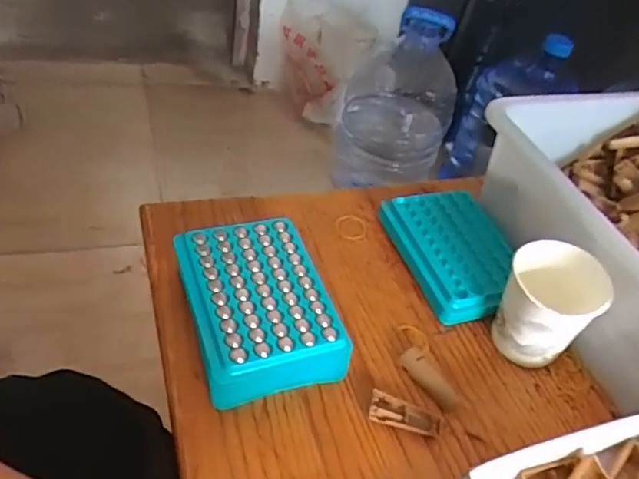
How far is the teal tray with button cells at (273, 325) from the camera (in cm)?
40.2
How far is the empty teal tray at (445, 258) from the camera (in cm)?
48.3
